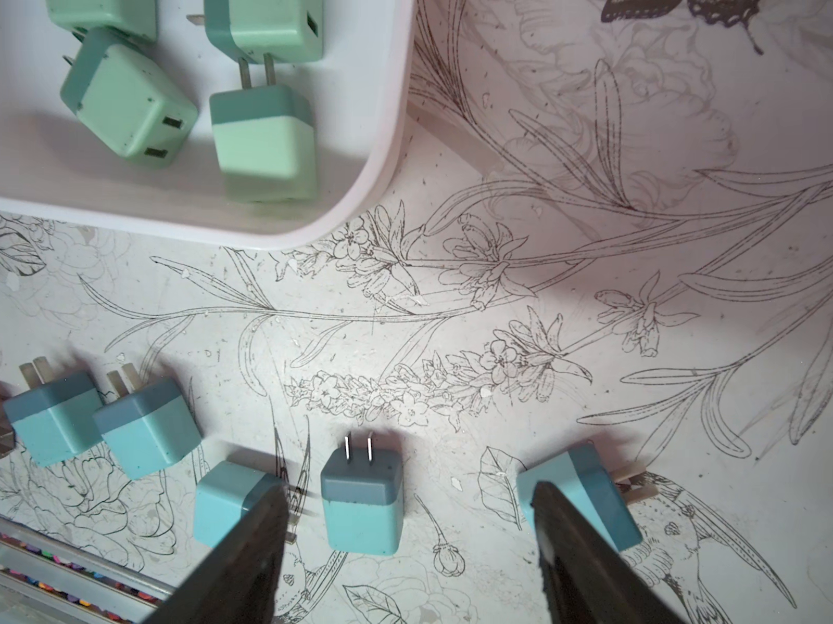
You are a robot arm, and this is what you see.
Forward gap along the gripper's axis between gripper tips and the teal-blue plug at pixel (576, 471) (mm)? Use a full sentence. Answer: In the gripper's forward direction, the gap from the tips to the teal-blue plug at pixel (576, 471) measures 56 mm.
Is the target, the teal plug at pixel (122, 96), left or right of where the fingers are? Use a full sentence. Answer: In the photo, the teal plug at pixel (122, 96) is found to the left of the gripper.
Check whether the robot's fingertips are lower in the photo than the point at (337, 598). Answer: No.
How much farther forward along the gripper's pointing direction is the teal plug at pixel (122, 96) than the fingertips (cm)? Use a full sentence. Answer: In the gripper's forward direction, the gap from the tips to the teal plug at pixel (122, 96) measures 13 cm.
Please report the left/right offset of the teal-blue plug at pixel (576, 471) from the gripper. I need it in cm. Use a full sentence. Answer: The arm's lateral step to align the jaws with the teal-blue plug at pixel (576, 471) is 8 cm right.
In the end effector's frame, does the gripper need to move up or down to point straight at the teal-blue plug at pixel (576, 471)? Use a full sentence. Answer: For pointing at the teal-blue plug at pixel (576, 471), the required vertical shift in the gripper's frame is down.
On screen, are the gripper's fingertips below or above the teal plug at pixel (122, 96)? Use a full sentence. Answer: In the frame, the gripper's fingertips are below the teal plug at pixel (122, 96).
